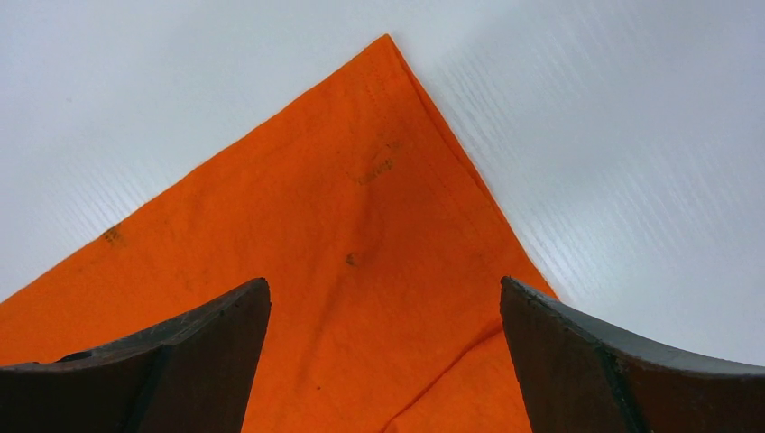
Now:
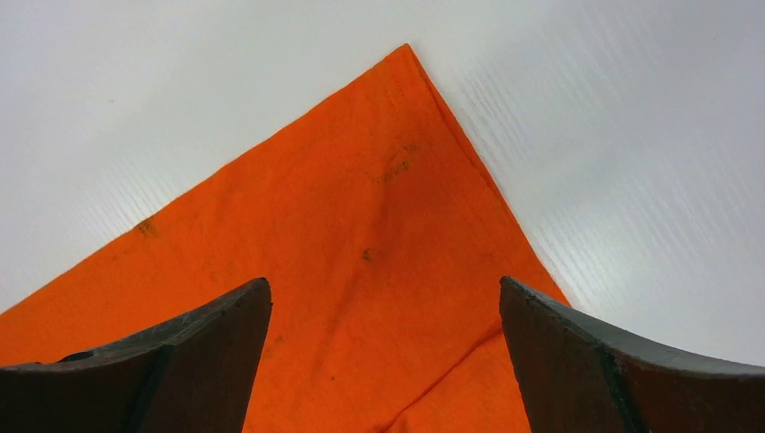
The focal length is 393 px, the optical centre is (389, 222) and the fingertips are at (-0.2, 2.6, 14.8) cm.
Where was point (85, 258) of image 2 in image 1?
[47, 270]
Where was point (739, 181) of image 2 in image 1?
[732, 174]
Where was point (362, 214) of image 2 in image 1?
[344, 216]
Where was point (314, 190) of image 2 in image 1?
[292, 192]
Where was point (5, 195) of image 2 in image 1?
out of view
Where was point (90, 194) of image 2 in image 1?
[50, 201]
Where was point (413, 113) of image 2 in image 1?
[395, 108]
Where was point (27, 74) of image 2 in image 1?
out of view
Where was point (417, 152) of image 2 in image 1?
[400, 149]
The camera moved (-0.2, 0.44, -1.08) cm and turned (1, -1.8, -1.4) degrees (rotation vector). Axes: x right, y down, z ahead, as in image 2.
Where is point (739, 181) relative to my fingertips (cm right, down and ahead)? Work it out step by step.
Match in image 1: (732, 174)
Lens distortion: small
Corrected for the turn = (732, 174) rotated by (-1, 1.8, 1.4) degrees = (755, 188)
Shift in x = 755 − 739 = 16 px
Pixels from centre = 755 − 389 = 366 px
Depth = (focal length × move right − pixels from centre × move ahead) / shift = (393 × (-0.2) − 366 × (-1.08)) / 16 = (-78.6 − (-395.28)) / 16 = 316.68 / 16 = 19.8 cm
Right of the camera ≈ 17.9 cm
Down from the camera ≈ -2.1 cm
Offset = (right, down, depth) − fingertips = (17.9, -2.1, 19.8) − (-0.2, 2.6, 14.8) = (18.1, -4.7, 5.0) cm
Between the fingers? no
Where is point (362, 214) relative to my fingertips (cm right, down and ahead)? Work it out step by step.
Match in image 1: (344, 216)
Lens distortion: small
Corrected for the turn = (344, 216) rotated by (-1, 1.8, 1.4) degrees = (357, 222)
Shift in y = 222 − 214 = 8 px, too small to triangulate
Depth ≈ 21.4 cm
Right of the camera = (x − centre x) × depth / focal length = (362 − 389) × 21.4 / 393 = -1.5 cm
Down from the camera = (y − centre y) × depth / focal length = (214 − 222) × 21.4 / 393 = -0.4 cm
Offset = (right, down, depth) − fingertips = (-1.5, -0.4, 21.4) − (-0.2, 2.6, 14.8) = (-1.3, -3.0, 6.6) cm
Between the fingers? no
